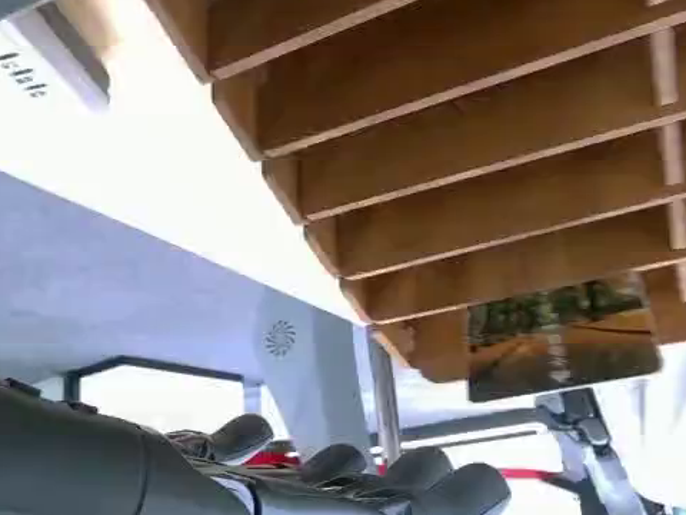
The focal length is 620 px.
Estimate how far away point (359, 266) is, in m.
0.200
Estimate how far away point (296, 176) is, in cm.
18.8
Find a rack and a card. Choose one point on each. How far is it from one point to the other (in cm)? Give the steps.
Rack: pixel (592, 169), depth ≈ 17.6 cm
Card: pixel (563, 332), depth ≈ 18.7 cm
Offset across the image ≈ 4.7 cm
Depth offset = 18.7 - 17.6 = 1.1 cm
Total distance = √(offset across the image² + depth offset²) = √(4.7² + 1.1²) = 4.8 cm
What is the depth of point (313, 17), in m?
0.143
